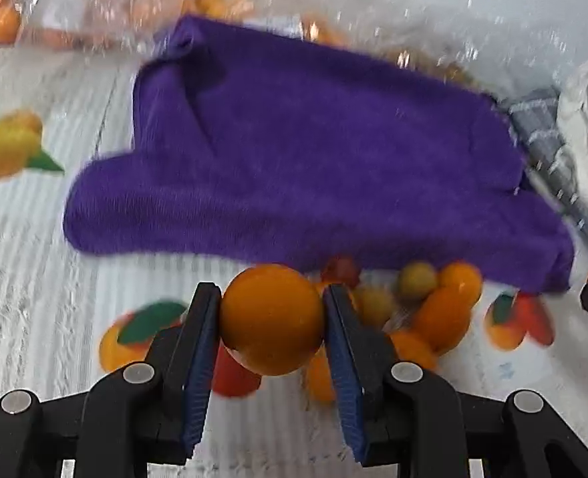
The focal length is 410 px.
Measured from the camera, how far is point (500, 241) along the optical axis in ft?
0.880

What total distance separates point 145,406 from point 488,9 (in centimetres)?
54.4

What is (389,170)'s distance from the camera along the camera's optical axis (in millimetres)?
321

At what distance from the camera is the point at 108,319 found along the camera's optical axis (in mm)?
191

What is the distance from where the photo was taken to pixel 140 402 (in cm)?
7.2

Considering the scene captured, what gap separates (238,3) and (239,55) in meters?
0.051

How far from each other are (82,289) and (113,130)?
122 mm

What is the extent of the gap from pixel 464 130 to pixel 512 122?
0.279ft

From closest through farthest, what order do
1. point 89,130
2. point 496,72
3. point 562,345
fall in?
1. point 89,130
2. point 562,345
3. point 496,72

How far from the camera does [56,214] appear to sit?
211 mm

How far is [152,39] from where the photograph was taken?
285mm

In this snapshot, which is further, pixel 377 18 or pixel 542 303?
pixel 377 18

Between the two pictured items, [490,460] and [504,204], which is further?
[504,204]

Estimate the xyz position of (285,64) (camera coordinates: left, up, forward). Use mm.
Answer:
(6, 156, 347)

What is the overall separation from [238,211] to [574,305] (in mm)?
314

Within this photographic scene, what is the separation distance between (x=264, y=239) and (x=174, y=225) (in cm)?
5.0

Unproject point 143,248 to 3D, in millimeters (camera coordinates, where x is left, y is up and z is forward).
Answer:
(82, -6, 216)

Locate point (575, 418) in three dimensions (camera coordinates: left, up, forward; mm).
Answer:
(-217, -146, 241)

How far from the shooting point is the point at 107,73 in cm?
28.8

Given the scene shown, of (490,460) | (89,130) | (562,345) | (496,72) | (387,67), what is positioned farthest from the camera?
(496,72)

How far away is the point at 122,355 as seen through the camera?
0.184 meters

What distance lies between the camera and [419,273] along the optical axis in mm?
244

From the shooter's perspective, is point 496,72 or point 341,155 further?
point 496,72
